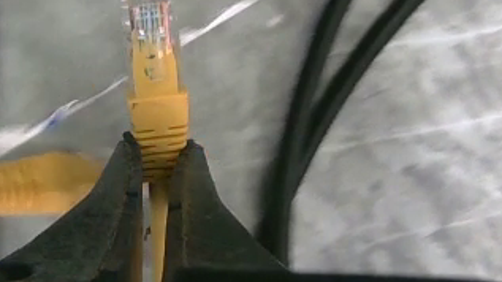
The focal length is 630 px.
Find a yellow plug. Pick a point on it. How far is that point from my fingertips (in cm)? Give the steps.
Where the fingertips would meet: at (160, 158), depth ~ 14.9 cm
Yellow plug: at (159, 99), depth ~ 13.4 cm
Ahead = object depth - fingertip depth = 13.4 - 14.9 = -1.5 cm
Right of the fingertips ~ 0.0 cm
Down from the fingertips ~ -1.5 cm
Distance = sqrt(ahead**2 + right**2 + down**2) = sqrt((-1.5)**2 + 0.0**2 + (-1.5)**2) = 2.1 cm
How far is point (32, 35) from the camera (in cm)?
15.3
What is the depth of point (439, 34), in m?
0.179
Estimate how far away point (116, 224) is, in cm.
9.3
